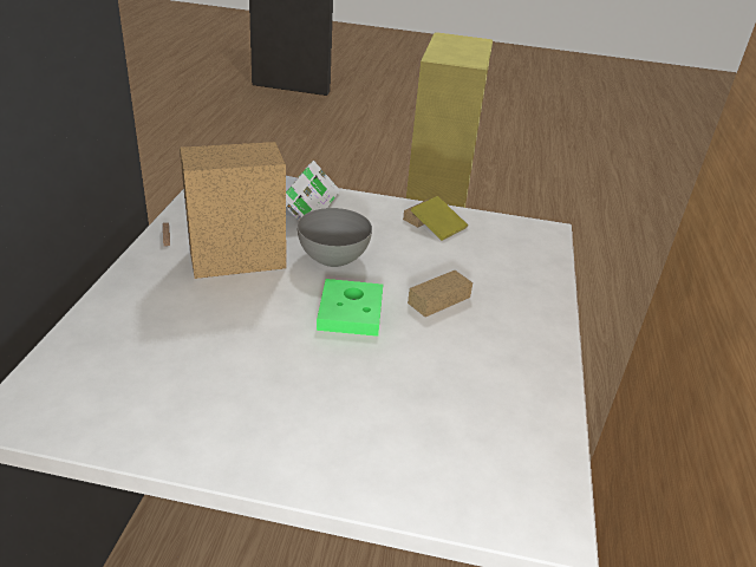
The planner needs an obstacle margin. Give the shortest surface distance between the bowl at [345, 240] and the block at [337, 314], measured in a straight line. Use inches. ~1.4 in.
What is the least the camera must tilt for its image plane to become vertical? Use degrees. ~35 deg.
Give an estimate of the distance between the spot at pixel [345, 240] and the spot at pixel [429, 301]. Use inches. ~8.4 in.
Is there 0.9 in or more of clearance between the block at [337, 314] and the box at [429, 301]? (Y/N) Y.
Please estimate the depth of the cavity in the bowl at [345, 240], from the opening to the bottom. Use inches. ~2.2 in.
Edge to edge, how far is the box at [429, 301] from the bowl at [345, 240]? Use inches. ~4.0 in.
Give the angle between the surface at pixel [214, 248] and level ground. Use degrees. ~90 deg.
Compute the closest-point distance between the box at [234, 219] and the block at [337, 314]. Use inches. ~3.1 in.
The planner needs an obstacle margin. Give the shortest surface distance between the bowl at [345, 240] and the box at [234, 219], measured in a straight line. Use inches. ~0.8 in.
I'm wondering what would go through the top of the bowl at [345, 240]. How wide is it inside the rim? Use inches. ~4.5 in.
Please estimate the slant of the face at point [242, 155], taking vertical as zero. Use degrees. ~90 deg.
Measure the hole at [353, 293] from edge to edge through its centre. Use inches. ~1.1 in.
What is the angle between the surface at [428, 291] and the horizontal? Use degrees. ~0 deg.
